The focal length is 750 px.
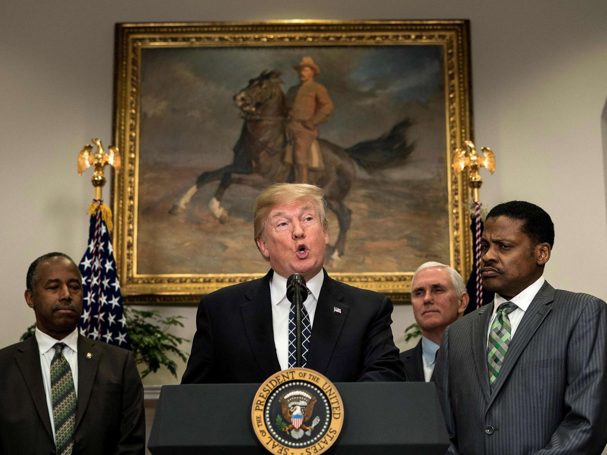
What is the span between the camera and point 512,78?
6.95m

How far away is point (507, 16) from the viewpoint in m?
7.03

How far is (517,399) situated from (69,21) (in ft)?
18.6

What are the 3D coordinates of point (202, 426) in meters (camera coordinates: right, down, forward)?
(-0.26, 0.52, 1.93)

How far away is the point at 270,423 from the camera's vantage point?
1.88m

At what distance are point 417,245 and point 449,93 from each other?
1460 mm

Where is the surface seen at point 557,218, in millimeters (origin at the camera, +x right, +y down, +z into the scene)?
(2235, -83, 6606)

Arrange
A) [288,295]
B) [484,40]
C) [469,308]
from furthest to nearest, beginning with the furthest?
[484,40] > [469,308] > [288,295]

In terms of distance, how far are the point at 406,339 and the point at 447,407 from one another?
2923 millimetres

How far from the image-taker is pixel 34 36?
22.6 ft

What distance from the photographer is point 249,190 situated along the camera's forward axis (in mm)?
6752

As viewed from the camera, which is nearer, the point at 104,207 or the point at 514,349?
the point at 514,349

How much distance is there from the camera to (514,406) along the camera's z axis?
116 inches

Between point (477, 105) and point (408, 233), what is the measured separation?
4.54 ft

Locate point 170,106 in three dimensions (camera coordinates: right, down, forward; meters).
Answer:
(-1.24, -1.13, 6.93)

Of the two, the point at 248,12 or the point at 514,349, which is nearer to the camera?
the point at 514,349

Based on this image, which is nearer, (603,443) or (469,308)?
(603,443)

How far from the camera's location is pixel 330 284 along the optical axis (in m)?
2.89

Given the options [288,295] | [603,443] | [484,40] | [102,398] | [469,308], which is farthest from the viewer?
[484,40]

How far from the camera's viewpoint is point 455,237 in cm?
667

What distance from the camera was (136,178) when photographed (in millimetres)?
6747

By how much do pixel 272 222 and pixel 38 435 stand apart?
1.92m

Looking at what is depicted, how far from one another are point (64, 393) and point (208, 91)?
3.67m
